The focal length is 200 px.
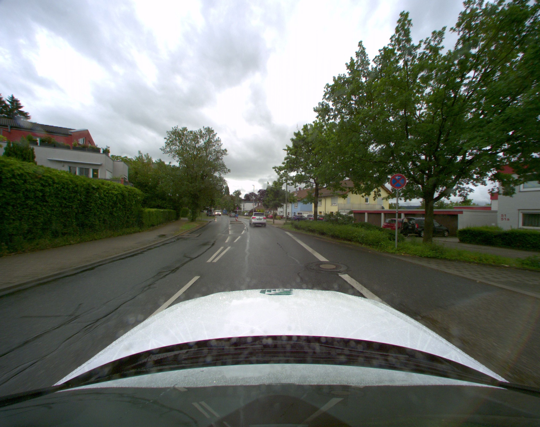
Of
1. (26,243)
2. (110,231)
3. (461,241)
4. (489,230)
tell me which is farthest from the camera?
(461,241)

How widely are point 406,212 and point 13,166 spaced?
2848 centimetres

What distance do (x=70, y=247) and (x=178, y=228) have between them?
10865 millimetres

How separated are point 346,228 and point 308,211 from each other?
130 feet

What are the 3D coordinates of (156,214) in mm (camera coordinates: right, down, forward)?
(-11108, 183, 19171)

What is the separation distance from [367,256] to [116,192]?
13.5 m

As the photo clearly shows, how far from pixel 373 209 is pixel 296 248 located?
22.1m

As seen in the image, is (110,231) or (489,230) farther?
(489,230)

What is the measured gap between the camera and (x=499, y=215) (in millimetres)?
15789

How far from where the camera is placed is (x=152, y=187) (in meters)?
32.6

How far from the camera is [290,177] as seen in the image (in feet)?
69.0

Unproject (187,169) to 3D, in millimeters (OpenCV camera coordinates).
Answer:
(-10462, -5087, 24525)

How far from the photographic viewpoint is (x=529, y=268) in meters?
6.68

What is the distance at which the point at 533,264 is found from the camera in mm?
6875

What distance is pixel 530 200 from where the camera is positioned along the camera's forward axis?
14.3 meters

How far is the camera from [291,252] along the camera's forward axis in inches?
307

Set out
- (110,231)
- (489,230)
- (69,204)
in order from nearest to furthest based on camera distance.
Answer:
1. (69,204)
2. (110,231)
3. (489,230)

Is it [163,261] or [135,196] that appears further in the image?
[135,196]

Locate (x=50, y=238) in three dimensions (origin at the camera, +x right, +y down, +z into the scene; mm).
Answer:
(-9110, 1051, 8248)

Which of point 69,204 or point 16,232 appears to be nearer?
point 16,232

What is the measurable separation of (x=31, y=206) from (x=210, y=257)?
6814mm

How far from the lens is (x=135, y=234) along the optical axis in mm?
13704

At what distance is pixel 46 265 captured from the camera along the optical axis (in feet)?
18.8
